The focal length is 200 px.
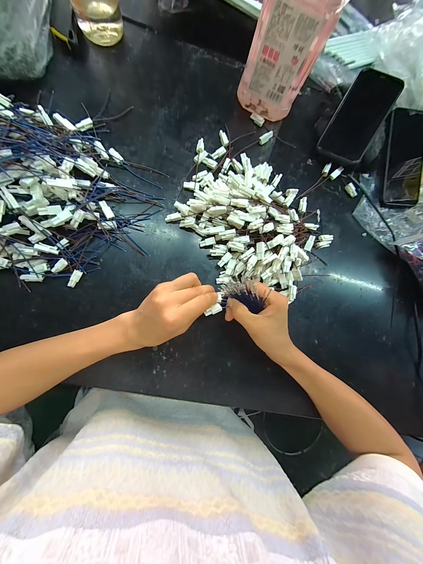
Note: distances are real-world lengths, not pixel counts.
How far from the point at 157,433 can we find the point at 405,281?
18.71 inches

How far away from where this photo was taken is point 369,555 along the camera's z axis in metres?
0.174

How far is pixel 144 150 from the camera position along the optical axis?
31.8cm

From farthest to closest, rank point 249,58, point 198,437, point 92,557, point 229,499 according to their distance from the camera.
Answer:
point 249,58
point 198,437
point 229,499
point 92,557

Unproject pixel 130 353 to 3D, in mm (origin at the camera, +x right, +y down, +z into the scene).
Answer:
(-117, 103, 284)

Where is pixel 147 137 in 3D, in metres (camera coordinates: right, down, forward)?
(-0.104, -0.234, 0.321)

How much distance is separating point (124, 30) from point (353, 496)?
2.434ft

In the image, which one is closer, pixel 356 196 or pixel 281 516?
pixel 281 516

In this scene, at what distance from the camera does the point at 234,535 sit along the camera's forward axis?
16.1cm

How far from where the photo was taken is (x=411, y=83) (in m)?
0.361

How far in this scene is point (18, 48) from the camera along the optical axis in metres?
0.271

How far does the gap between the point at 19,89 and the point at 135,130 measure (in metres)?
0.175

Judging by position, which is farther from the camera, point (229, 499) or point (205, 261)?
point (205, 261)

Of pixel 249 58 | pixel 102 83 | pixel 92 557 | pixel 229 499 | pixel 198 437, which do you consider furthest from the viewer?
pixel 102 83

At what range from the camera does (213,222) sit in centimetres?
30.6

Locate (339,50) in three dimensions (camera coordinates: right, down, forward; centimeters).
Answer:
(24.2, -44.0, 37.5)

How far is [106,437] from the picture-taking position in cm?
21.8

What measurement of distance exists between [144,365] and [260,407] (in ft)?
0.630

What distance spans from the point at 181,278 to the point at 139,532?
0.217m

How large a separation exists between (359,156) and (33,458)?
60.9 cm

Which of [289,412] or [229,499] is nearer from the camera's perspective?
[229,499]

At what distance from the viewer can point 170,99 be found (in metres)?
0.333

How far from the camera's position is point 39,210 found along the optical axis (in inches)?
9.69
